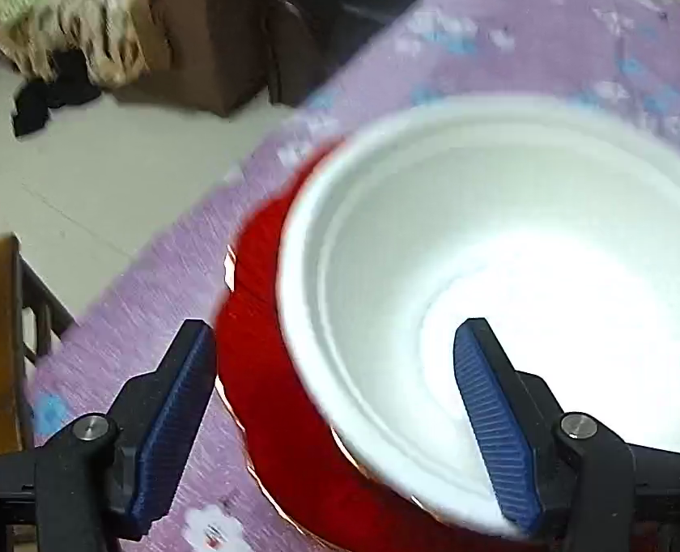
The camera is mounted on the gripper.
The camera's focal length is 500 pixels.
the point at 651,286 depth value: 15 centimeters
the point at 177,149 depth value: 144 centimeters
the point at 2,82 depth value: 185 centimeters
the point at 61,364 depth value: 20 centimeters
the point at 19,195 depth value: 138 centimeters
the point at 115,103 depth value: 162 centimeters
